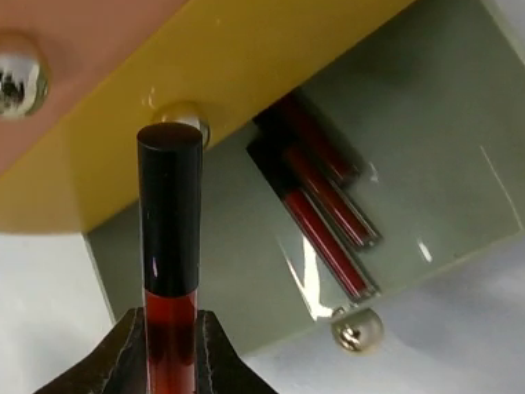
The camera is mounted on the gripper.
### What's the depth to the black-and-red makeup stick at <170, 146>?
10.8 cm

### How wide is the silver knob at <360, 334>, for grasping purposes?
2.1 cm

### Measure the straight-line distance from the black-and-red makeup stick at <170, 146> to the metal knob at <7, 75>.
6.1 cm

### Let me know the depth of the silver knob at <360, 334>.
23.8 cm

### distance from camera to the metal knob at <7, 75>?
14.1 cm

